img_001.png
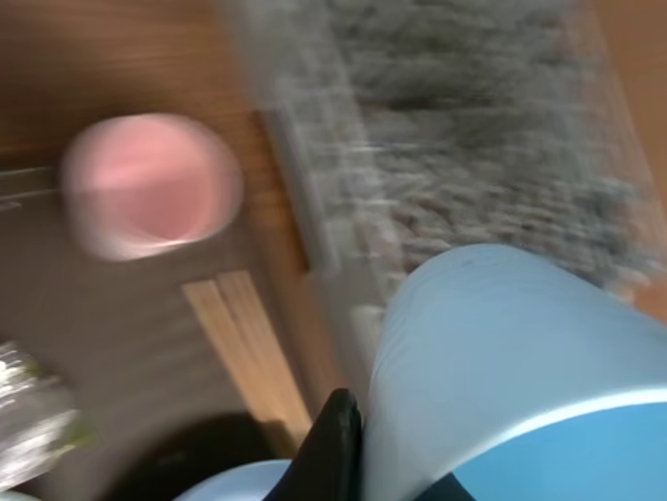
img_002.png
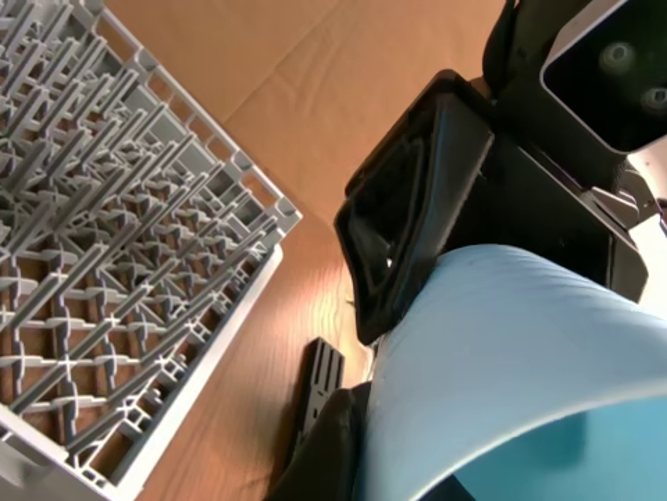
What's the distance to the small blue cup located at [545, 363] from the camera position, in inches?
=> Along the camera's viewing axis, the small blue cup located at [545, 363] is 2.2 inches out.
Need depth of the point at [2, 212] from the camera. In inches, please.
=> Along the camera's viewing axis, the point at [2, 212] is 17.5 inches out.
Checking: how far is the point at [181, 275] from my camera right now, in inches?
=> Measured from the camera, the point at [181, 275] is 22.6 inches away.
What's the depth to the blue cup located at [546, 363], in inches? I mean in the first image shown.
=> The distance between the camera and the blue cup located at [546, 363] comes out to 2.3 inches.
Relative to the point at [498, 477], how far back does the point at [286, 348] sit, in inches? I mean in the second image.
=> Relative to the point at [498, 477], the point at [286, 348] is further back by 22.6 inches.
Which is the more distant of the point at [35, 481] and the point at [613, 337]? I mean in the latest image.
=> Looking at the point at [35, 481] and the point at [613, 337], the one further back is the point at [35, 481].
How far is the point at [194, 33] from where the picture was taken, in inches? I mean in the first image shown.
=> The estimated depth of the point at [194, 33] from the camera is 15.4 inches.
